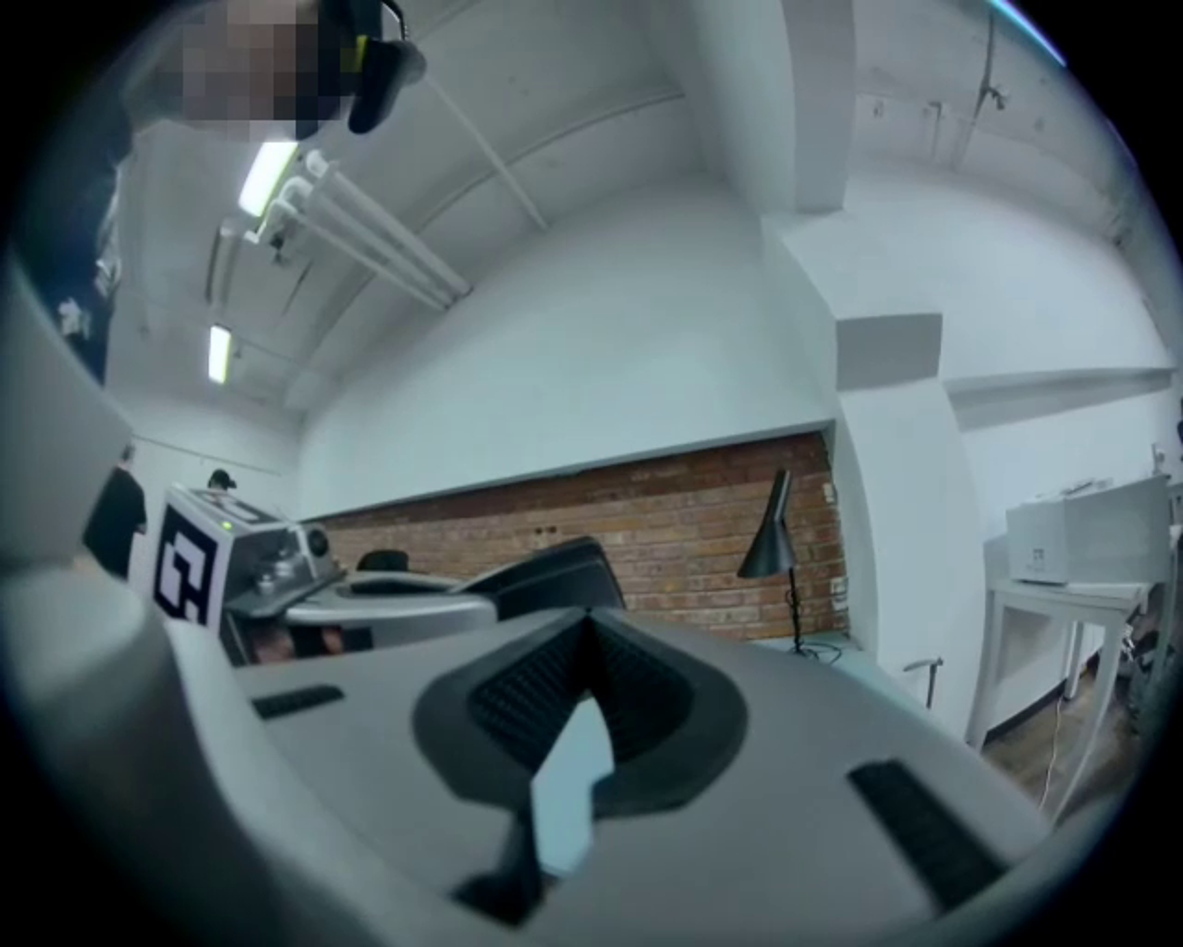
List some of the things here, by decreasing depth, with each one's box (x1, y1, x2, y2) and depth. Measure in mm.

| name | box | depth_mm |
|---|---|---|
| black office chair | [357, 549, 409, 572] | 1070 |
| black desk lamp | [738, 470, 819, 658] | 554 |

